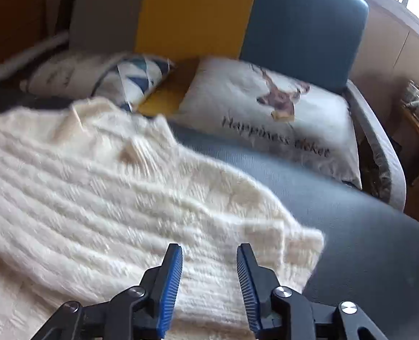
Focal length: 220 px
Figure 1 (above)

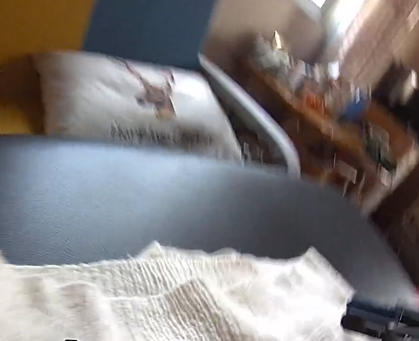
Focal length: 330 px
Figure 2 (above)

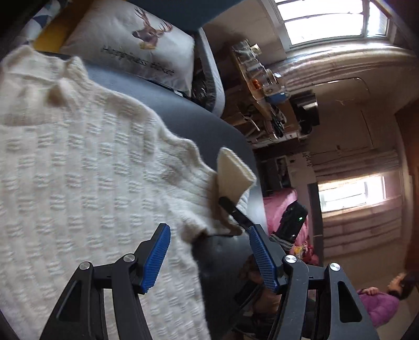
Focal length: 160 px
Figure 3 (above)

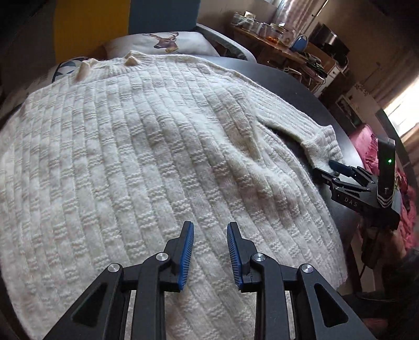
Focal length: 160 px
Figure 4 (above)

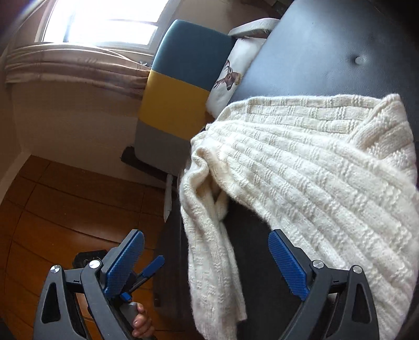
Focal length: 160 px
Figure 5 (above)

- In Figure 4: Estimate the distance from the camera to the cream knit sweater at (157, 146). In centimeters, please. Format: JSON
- {"answer_cm": 15}
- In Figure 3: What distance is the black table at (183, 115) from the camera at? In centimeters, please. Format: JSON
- {"answer_cm": 28}
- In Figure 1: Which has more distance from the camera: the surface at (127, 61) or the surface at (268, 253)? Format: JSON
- {"answer": "surface at (127, 61)"}
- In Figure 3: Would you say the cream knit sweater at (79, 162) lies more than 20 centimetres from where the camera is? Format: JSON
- {"answer": false}
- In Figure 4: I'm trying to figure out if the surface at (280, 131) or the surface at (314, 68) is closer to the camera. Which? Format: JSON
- {"answer": "surface at (280, 131)"}
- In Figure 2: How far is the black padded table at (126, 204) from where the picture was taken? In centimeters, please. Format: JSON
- {"answer_cm": 28}
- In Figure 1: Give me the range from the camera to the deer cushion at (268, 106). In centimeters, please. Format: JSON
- {"answer_cm": 52}
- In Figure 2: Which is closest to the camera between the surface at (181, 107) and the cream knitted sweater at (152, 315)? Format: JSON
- {"answer": "cream knitted sweater at (152, 315)"}
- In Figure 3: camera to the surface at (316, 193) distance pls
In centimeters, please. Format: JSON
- {"answer_cm": 229}
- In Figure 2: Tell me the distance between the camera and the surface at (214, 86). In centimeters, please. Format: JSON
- {"answer_cm": 89}
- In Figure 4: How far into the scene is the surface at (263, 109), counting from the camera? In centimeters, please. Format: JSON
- {"answer_cm": 25}
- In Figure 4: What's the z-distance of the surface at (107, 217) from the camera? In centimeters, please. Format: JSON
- {"answer_cm": 11}
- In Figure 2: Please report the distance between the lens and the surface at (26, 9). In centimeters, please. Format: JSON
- {"answer_cm": 63}
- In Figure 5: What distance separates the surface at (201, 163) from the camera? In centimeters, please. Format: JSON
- {"answer_cm": 26}
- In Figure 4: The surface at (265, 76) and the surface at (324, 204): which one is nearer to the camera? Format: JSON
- {"answer": "surface at (324, 204)"}
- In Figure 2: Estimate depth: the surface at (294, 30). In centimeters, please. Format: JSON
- {"answer_cm": 141}
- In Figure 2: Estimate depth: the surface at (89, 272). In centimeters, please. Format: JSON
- {"answer_cm": 21}
